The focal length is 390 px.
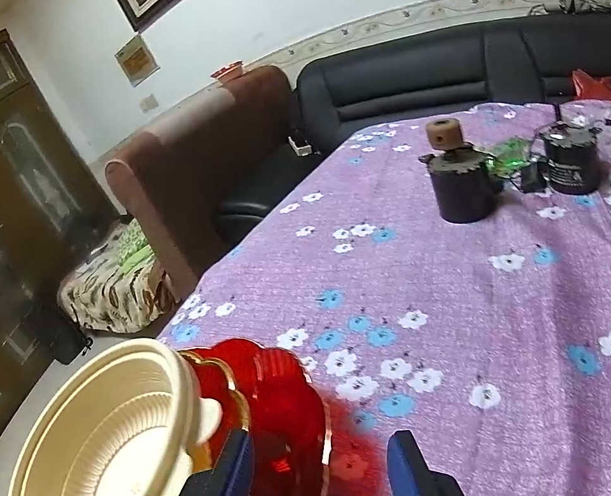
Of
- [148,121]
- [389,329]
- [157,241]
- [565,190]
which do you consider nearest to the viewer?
[389,329]

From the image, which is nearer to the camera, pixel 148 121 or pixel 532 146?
pixel 532 146

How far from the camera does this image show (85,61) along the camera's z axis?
2.29m

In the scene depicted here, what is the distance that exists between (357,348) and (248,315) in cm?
12.2

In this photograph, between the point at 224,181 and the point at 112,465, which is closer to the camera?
the point at 112,465

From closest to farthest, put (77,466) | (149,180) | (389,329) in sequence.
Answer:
(77,466) < (389,329) < (149,180)

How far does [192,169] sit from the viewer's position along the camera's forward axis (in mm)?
1378

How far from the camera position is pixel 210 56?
1.95 meters

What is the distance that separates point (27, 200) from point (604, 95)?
11.200 feet

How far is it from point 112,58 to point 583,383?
286.3cm

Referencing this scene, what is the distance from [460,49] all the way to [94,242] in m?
2.92

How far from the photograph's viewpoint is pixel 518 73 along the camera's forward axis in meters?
1.11

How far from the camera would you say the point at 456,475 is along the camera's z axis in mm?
163

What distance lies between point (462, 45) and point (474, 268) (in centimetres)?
126.9

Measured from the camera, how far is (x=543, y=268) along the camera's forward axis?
0.25 m

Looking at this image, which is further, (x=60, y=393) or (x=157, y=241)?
(x=157, y=241)

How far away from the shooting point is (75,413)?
0.665ft

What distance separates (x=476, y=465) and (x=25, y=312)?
3178 millimetres

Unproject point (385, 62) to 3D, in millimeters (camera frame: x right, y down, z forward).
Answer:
(292, -733, 1375)

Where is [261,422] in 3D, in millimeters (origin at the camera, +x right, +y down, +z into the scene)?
(-21, 80, 169)

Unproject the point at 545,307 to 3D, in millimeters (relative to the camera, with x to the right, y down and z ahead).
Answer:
(159, 32, 223)

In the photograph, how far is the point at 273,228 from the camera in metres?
0.47

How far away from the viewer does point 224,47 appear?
6.177 feet
